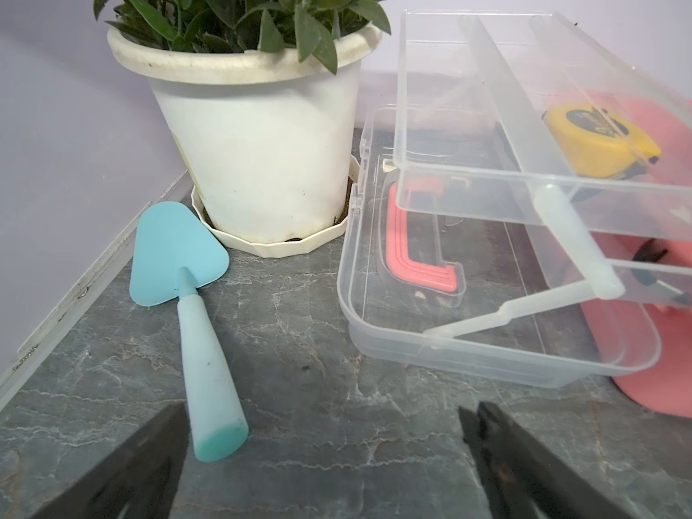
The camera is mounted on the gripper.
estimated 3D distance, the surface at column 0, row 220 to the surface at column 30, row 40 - 13.0 centimetres
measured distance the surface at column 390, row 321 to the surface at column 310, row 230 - 9.4 centimetres
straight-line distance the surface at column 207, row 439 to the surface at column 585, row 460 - 20.0 centimetres
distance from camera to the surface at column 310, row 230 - 24.3 centimetres
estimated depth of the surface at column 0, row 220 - 19.9 centimetres
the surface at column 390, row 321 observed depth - 21.4 centimetres
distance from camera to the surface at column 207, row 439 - 13.5 centimetres
